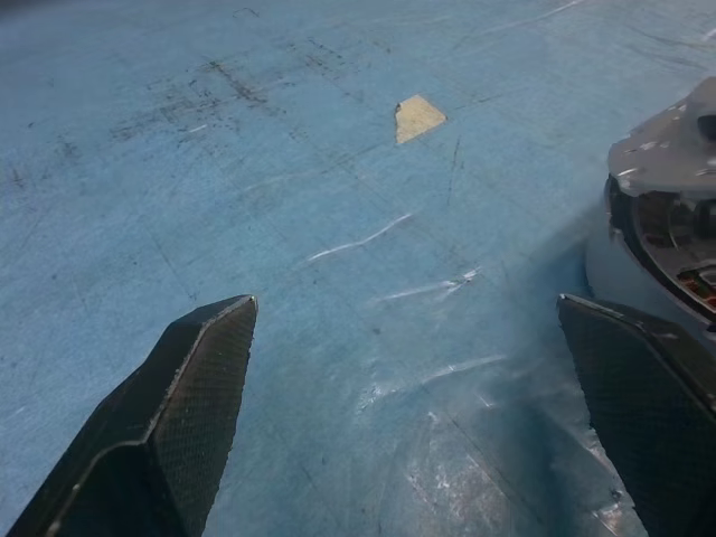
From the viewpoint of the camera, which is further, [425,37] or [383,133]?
[425,37]

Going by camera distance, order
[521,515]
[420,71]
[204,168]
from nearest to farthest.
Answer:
1. [521,515]
2. [204,168]
3. [420,71]

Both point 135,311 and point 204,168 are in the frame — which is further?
point 204,168

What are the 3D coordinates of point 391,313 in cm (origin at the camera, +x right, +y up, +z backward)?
(1.0, -1.3, -13.1)

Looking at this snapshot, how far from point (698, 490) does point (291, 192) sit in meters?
0.143

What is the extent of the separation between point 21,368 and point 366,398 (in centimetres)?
10.0

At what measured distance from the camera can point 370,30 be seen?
9.85 inches

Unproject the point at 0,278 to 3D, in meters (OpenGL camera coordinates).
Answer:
(-0.121, -0.003, -0.148)

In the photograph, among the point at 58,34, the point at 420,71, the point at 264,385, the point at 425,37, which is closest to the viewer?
the point at 264,385

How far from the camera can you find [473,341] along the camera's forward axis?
0.404 ft

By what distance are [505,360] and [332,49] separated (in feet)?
0.639

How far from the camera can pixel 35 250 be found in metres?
0.155

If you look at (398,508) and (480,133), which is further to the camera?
(480,133)

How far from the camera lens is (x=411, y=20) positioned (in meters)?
0.256

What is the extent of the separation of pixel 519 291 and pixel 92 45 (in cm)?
27.5

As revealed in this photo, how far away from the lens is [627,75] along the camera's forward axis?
208 mm

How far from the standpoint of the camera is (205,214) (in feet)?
0.533

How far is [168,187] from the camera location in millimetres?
173

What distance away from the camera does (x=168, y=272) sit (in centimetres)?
14.6

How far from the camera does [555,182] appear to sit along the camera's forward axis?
0.535ft

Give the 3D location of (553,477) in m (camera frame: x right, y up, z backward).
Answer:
(0.045, -0.048, -0.100)

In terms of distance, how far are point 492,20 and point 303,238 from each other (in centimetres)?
19.3
